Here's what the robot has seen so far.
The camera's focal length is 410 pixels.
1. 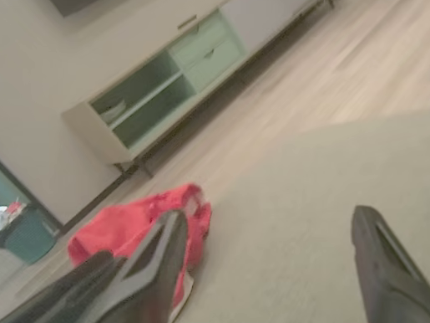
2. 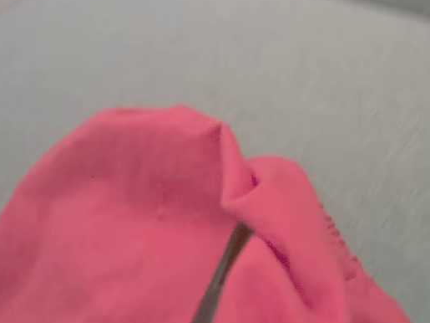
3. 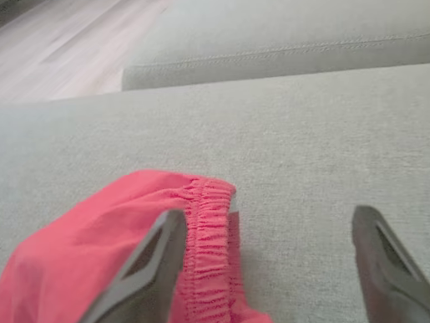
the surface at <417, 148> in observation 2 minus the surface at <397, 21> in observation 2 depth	-0.1 meters
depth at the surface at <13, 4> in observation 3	3.2 meters
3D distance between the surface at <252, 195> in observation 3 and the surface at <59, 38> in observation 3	2.2 meters
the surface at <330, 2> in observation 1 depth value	3.1 meters
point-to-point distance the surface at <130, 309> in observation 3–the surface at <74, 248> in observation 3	0.1 meters
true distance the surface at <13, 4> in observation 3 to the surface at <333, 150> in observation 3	3.5 meters
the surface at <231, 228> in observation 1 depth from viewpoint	0.4 meters
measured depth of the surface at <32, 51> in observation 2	0.4 meters
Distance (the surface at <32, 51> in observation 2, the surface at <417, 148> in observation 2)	0.4 meters
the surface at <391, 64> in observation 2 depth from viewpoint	0.3 meters
